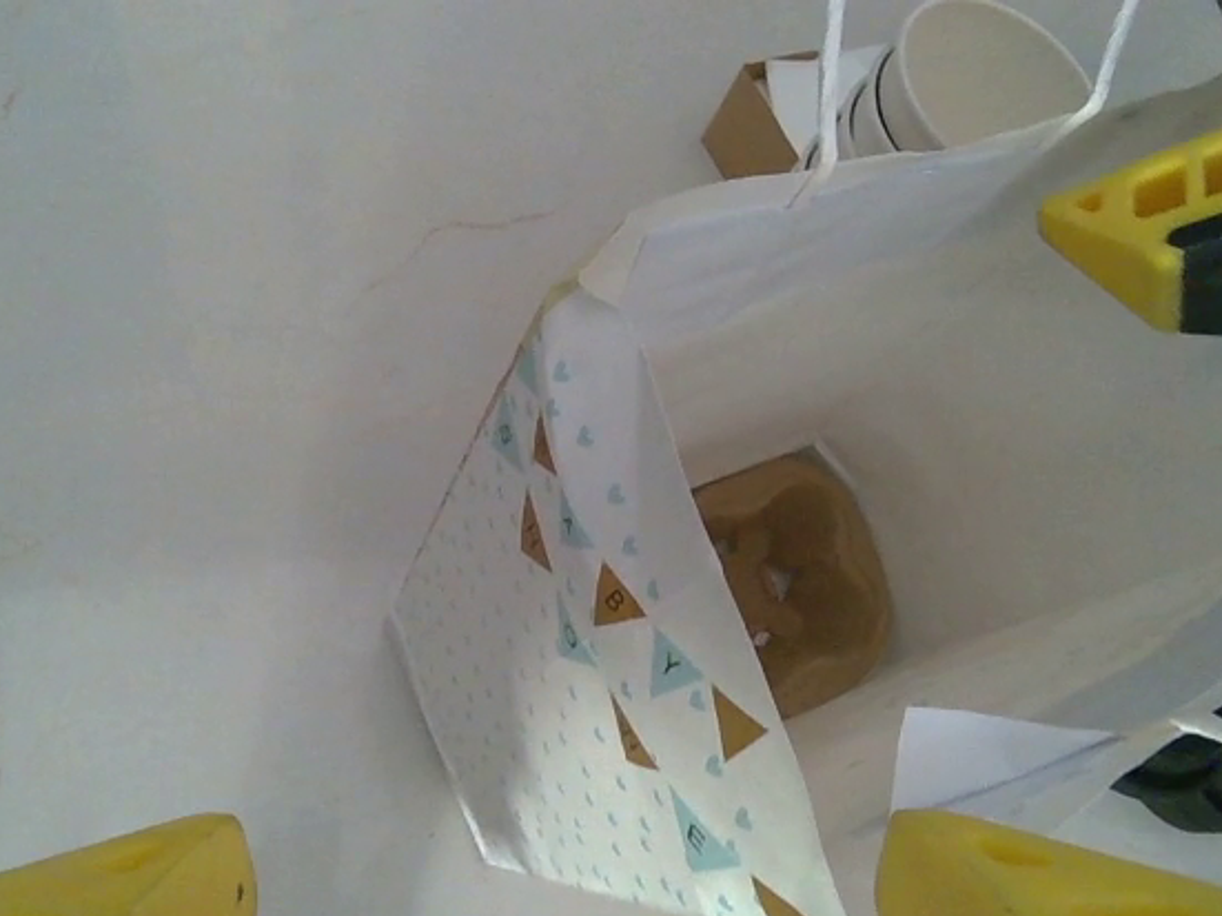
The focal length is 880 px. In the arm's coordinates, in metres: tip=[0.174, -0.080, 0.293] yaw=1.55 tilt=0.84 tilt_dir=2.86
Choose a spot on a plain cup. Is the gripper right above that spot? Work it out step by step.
Plain cup: at (976, 72)
Going straight down, the gripper lands at: (373, 856)
Offset right in the image ~ 0.185 m
Offset up in the image ~ 0.264 m
Image right, in the arm's axes = (cos(yaw), sin(yaw)) = (cos(1.55), sin(1.55)) = (0.021, 1.000)
Image up, in the arm's axes = (-sin(yaw), cos(yaw)) = (-1.000, 0.021)
Move = offset right * image right + offset up * image up = 0.185 * (0.021, 1.000) + 0.264 * (-1.000, 0.021) = (-0.260, 0.191) m
Target = tip + move = (0.174, -0.080) + (-0.260, 0.191) = (-0.086, 0.111) m
Length of the move = sqrt((-0.260)**2 + 0.191**2) = 0.323 m
Lined up (within 0.02 m)? 0.323 >= 0.02, so no
